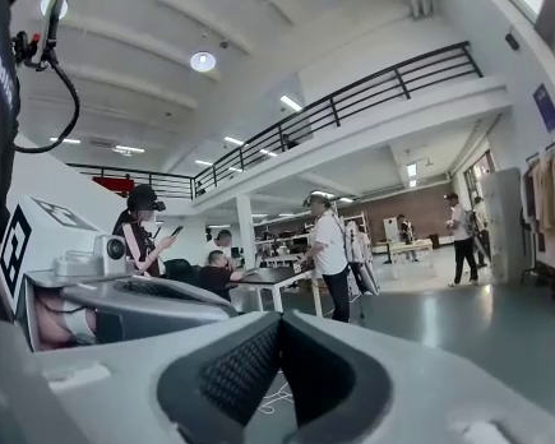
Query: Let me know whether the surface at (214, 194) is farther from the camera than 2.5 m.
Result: yes
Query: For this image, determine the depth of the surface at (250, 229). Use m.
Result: 4.48 m
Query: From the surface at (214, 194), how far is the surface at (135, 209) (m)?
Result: 4.03 m
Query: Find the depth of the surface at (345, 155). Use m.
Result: 2.86 m
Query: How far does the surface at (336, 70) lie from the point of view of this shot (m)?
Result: 3.05 m
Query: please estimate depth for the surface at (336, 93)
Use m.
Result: 2.98 m
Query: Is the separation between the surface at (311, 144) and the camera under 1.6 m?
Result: no
